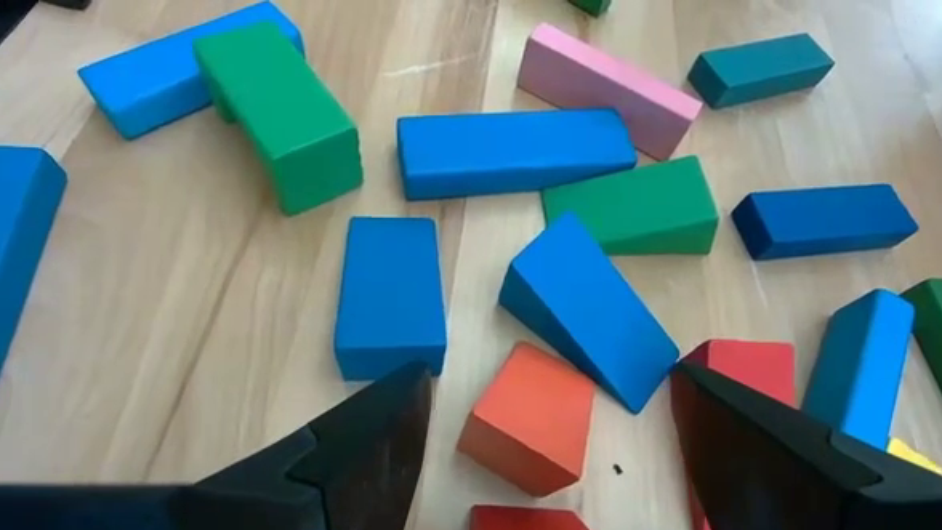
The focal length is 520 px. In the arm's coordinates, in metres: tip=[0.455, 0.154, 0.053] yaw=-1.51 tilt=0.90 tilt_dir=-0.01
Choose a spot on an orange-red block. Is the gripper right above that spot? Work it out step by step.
Orange-red block: at (531, 420)
Where the gripper would land: (536, 411)
Gap right in the image ≈ -0.001 m
Gap up in the image ≈ -0.003 m
Image right, in the arm's axes = (cos(yaw), sin(yaw)) = (cos(-1.51), sin(-1.51)) = (0.061, -0.998)
Image up, in the arm's axes = (-sin(yaw), cos(yaw)) = (0.998, 0.061)
Move = gap right · image right + gap up · image up = -0.001 · (0.061, -0.998) + (-0.003) · (0.998, 0.061) = (-0.003, 0.001) m
Goal = tip + move = (0.455, 0.154) + (-0.003, 0.001) = (0.452, 0.155) m
Distance to move = √((-0.003)² + 0.001²) = 0.003 m
Lined up (within 0.02 m)? 0.003 < 0.02, so yes
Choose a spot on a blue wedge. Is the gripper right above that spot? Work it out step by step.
Blue wedge: at (588, 313)
Where the gripper would land: (536, 411)
Gap right in the image ≈ 0.020 m
Gap up in the image ≈ 0.037 m
Image right, in the arm's axes = (cos(yaw), sin(yaw)) = (cos(-1.51), sin(-1.51)) = (0.061, -0.998)
Image up, in the arm's axes = (-sin(yaw), cos(yaw)) = (0.998, 0.061)
Move = gap right · image right + gap up · image up = 0.020 · (0.061, -0.998) + 0.037 · (0.998, 0.061) = (0.038, -0.018) m
Goal = tip + move = (0.455, 0.154) + (0.038, -0.018) = (0.493, 0.136) m
Distance to move = √(0.038² + (-0.018)²) = 0.042 m
Lined up (within 0.02 m)? 0.042 ≥ 0.02, so no
